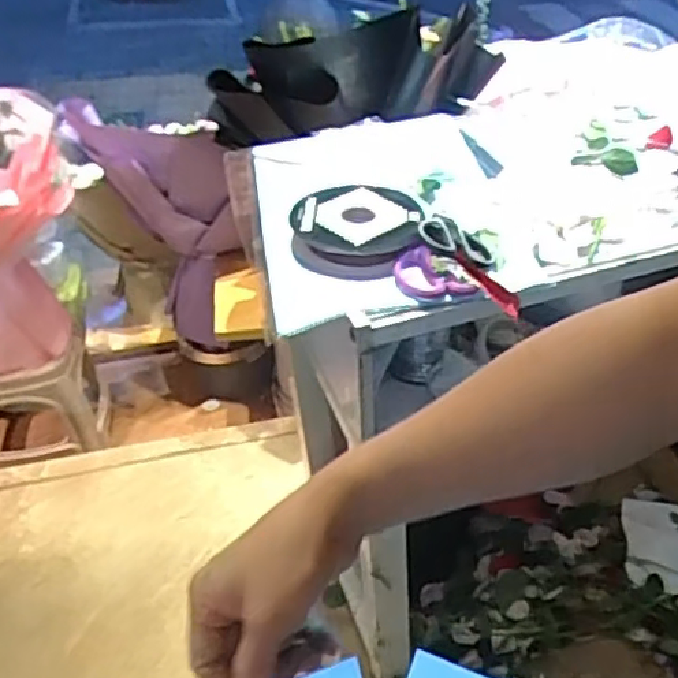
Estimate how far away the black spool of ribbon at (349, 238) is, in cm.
84.7
